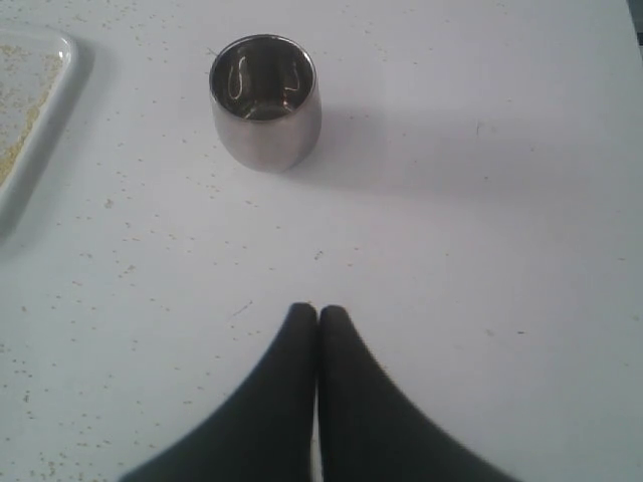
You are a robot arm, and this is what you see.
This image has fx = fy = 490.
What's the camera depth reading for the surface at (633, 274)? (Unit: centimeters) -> 33.5 centimeters
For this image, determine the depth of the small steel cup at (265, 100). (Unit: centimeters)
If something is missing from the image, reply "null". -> 36.7 centimeters
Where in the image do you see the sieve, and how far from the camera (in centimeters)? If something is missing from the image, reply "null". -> null
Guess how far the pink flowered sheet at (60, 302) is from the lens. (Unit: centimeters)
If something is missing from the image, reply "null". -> null
